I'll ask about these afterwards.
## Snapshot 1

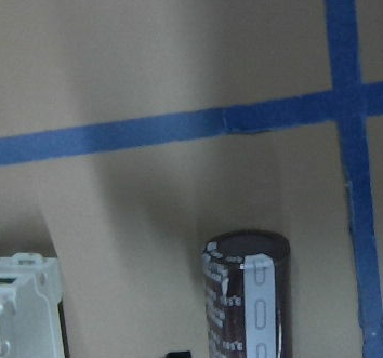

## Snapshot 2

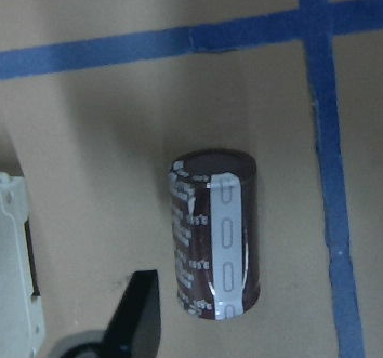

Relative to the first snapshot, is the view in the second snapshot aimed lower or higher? Lower
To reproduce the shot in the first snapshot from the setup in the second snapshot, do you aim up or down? Up
